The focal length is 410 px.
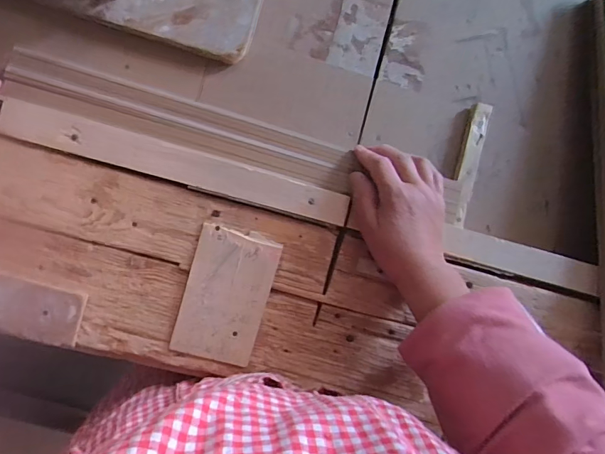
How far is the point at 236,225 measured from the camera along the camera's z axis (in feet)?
1.324

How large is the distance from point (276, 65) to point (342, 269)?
231 mm

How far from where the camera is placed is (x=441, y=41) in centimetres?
47.2

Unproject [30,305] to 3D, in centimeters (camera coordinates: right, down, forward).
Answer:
(-25.7, 7.4, 38.4)

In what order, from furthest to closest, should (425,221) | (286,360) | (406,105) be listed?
(406,105)
(286,360)
(425,221)

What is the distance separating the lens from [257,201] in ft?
1.315

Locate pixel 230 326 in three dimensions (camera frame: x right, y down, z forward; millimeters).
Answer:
(-72, 100, 410)

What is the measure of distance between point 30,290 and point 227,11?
34.0 centimetres

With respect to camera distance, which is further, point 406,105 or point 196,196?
point 406,105

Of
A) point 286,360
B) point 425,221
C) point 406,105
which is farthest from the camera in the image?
point 406,105

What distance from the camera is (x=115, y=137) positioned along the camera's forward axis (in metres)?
0.392

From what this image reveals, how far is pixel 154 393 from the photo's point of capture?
0.417m

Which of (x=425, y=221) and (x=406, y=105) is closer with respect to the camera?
(x=425, y=221)

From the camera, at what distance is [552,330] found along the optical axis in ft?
1.513

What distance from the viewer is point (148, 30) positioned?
0.415 m

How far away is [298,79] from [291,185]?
129 millimetres

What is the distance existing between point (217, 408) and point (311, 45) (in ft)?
1.245

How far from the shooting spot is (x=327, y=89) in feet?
1.486

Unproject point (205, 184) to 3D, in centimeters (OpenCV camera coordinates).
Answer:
(-9.4, -4.2, 39.6)

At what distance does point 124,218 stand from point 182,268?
0.240 feet

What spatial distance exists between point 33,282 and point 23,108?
0.537ft

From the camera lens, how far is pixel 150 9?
41.3cm

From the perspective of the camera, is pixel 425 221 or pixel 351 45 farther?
pixel 351 45
